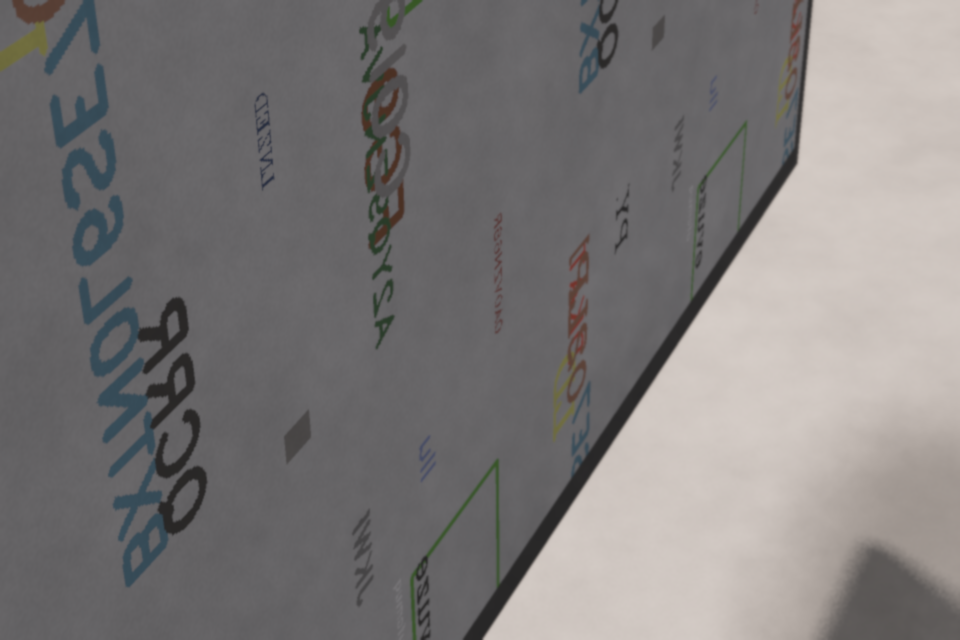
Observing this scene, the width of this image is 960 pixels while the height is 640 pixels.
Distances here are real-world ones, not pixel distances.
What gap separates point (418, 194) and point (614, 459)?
38.2cm

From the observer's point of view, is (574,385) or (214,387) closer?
(214,387)

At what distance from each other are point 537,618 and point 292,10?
15.40 inches

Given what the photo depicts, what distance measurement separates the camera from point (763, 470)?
71.8 cm

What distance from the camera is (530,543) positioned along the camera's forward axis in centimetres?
47.2

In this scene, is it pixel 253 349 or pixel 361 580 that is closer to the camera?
pixel 253 349

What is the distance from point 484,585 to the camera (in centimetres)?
44.5

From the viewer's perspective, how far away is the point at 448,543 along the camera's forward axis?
1.364ft

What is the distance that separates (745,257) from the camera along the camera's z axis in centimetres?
84.7

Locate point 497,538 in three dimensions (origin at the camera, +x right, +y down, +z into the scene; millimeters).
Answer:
(4, 52, 446)

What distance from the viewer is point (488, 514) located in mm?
436

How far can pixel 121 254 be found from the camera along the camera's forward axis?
10.47 inches

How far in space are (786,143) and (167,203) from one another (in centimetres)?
38.3

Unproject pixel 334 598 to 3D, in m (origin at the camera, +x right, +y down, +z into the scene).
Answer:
(-0.028, 0.054, 0.364)

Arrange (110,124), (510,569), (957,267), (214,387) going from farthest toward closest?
1. (957,267)
2. (510,569)
3. (214,387)
4. (110,124)

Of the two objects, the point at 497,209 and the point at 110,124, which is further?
the point at 497,209

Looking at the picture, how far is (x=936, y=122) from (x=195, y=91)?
0.735 meters

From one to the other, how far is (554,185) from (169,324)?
159 mm

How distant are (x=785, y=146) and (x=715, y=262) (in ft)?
0.232

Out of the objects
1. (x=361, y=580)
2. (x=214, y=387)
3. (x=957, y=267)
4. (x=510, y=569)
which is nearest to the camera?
(x=214, y=387)

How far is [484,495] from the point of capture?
1.411ft

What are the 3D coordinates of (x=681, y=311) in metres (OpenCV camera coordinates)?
(0.060, -0.003, 0.551)

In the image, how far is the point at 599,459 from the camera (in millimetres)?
511
